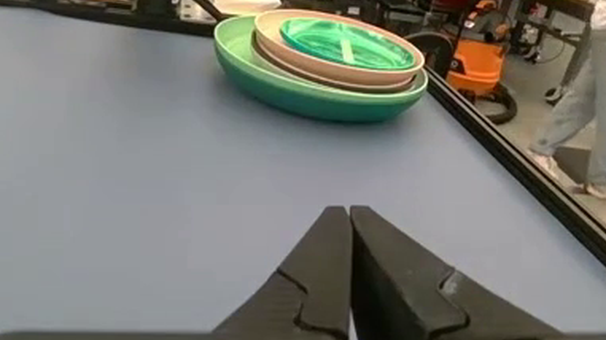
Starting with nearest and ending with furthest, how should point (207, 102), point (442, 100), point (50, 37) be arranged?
point (207, 102) < point (50, 37) < point (442, 100)

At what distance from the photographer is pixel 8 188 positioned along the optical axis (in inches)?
13.28

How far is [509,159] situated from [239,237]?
0.30 metres

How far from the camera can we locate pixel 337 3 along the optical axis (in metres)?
2.95

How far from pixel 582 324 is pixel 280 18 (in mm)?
434

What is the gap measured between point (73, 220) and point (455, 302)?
30.7 cm

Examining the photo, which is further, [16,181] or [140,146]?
[140,146]

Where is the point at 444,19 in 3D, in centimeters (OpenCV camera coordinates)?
(89.3, -95.1, 321.1)

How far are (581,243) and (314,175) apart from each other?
0.22 m

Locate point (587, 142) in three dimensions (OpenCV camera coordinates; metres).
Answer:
(1.637, -0.162, 2.968)

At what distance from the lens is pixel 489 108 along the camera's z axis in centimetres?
312.9

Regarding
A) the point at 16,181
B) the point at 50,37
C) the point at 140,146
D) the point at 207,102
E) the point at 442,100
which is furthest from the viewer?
the point at 442,100

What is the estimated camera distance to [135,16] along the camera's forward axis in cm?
66.2

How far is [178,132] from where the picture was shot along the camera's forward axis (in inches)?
17.60

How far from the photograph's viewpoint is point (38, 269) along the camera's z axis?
0.937 feet

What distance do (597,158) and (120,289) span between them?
8.243 ft

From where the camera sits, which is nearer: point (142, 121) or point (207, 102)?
point (142, 121)

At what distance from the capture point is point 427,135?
548 mm

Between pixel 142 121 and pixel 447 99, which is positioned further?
pixel 447 99

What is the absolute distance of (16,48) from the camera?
526 mm

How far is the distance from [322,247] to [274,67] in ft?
1.47

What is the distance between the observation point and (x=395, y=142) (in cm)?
51.7

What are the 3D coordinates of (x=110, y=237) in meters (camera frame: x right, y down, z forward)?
(-0.119, 0.041, 0.318)
